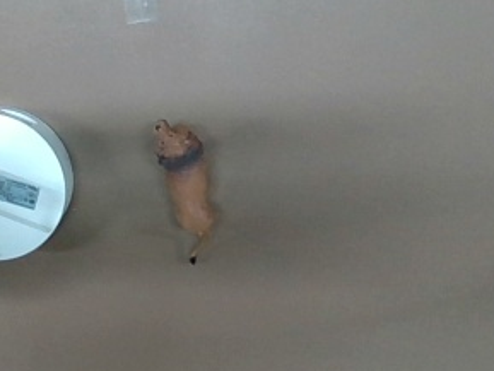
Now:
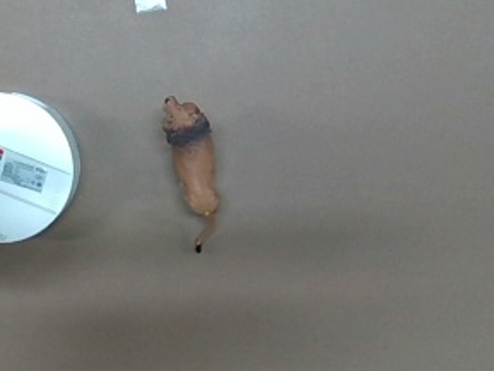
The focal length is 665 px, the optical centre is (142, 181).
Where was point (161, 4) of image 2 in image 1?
[153, 14]
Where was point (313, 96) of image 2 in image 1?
[310, 107]
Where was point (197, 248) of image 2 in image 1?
[191, 260]
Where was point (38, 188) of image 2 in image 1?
[31, 205]
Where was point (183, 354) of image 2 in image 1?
[179, 359]
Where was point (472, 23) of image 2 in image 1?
[478, 30]
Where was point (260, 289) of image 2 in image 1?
[255, 298]
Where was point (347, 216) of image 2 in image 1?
[344, 227]
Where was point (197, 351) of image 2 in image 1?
[193, 356]
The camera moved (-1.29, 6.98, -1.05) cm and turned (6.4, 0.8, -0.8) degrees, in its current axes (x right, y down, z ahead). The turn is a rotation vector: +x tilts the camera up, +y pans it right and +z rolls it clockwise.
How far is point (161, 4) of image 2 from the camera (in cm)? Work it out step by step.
Match in image 1: (153, 14)
Lens distortion: small
With the camera's turn undone = (153, 14) rotated by (-6.4, -0.8, 0.8) degrees = (145, 91)
Shift in y = 91 - 4 = 87 px
Pixels from centre = 91 - 181 = -90 px
Depth = (focal length * move down - pixels from centre * move ahead) / shift = (665 * 6.98 - (-90) * (-1.05)) / 87 = (4641.7 - 94.5) / 87 = 4547.2 / 87 = 52.3 cm
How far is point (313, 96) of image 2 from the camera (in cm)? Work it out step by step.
Match in image 1: (310, 107)
Lens distortion: small
With the camera's turn undone = (310, 107) rotated by (-6.4, -0.8, 0.8) degrees = (300, 184)
Shift in y = 184 - 96 = 88 px
Pixels from centre = 184 - 181 = 3 px
Depth = (focal length * move down - pixels from centre * move ahead) / shift = (665 * 6.98 - 3 * (-1.05)) / 88 = (4641.7 - (-3.15)) / 88 = 4644.85 / 88 = 52.8 cm
